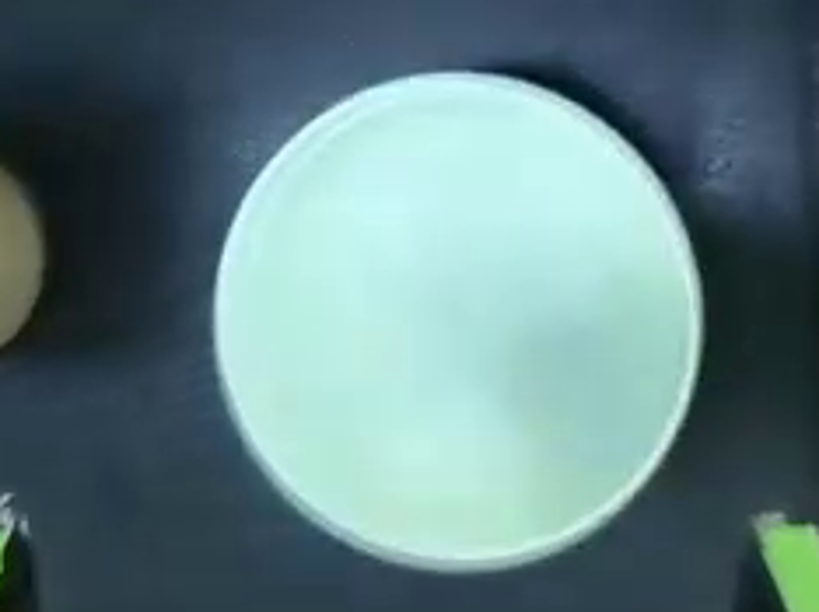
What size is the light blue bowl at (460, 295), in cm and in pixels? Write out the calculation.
Physical size ≈ 11.5 cm
Opposite edges: (458, 75), (458, 568)
Apparent size = 568 − 75 = 493 px
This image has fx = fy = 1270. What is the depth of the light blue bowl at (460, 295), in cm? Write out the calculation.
Depth = focal length × physical size ÷ apparent size = 1270 × 11.5 ÷ 493 = 29.6 cm
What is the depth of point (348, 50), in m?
0.353
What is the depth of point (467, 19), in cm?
34.4
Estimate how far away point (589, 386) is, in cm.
28.5
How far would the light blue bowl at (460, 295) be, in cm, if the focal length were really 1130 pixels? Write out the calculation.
Depth = focal length × physical size ÷ apparent size = 1130 × 11.5 ÷ 493 = 26.4 cm
